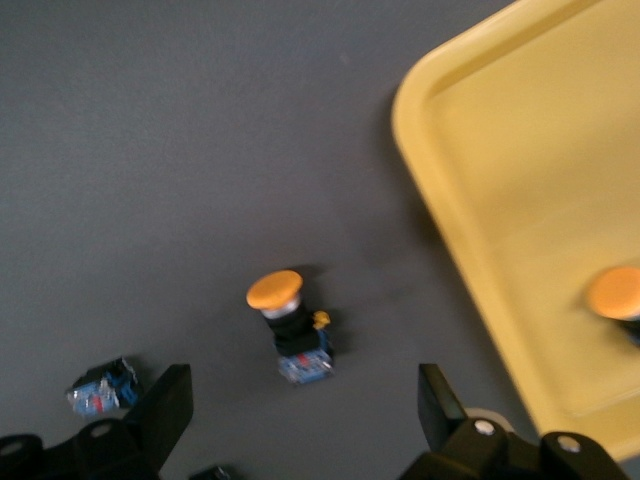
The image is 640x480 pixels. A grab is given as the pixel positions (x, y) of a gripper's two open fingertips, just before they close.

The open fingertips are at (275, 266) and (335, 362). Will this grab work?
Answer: Yes

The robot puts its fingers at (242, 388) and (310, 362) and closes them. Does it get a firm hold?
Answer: No

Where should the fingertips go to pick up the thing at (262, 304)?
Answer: [[261, 342], [338, 298]]

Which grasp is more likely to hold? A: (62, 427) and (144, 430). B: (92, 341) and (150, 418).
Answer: B

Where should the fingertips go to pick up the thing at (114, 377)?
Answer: [[71, 362], [144, 404]]

